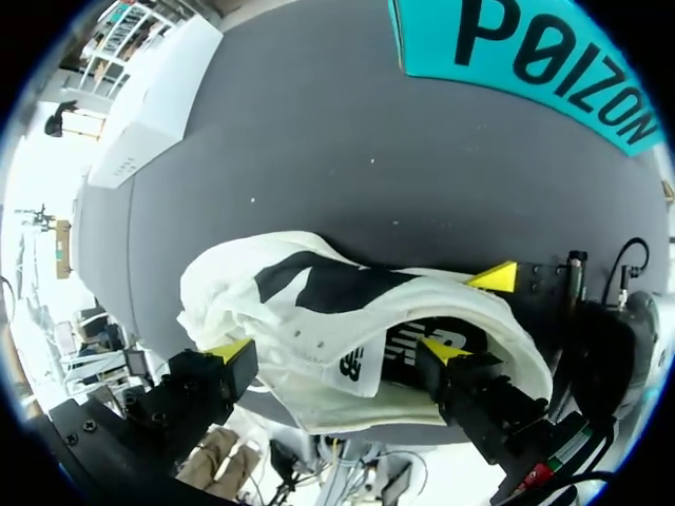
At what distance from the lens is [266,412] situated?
0.743 ft

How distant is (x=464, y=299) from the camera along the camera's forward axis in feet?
0.31

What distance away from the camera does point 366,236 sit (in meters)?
0.18

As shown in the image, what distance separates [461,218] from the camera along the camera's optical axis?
160 millimetres

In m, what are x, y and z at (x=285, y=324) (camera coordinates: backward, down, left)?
(-0.106, 0.033, 0.027)

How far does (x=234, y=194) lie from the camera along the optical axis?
0.22m

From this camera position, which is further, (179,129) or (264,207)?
(179,129)

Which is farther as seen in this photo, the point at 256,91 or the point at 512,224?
the point at 256,91

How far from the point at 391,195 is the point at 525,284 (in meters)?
0.13

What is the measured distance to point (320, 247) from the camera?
18.2 centimetres

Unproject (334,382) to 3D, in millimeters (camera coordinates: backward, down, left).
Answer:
(-107, 66, 2)

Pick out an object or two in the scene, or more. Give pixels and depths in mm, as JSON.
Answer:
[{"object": "tongue", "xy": [353, 364], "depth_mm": 106}, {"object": "dark insole", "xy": [406, 342], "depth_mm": 139}]

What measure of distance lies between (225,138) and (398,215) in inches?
8.85

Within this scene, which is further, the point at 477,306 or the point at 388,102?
the point at 388,102

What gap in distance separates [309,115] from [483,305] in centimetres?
21.9

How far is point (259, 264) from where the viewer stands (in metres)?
0.15

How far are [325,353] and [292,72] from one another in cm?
28.9

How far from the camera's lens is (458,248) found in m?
0.16
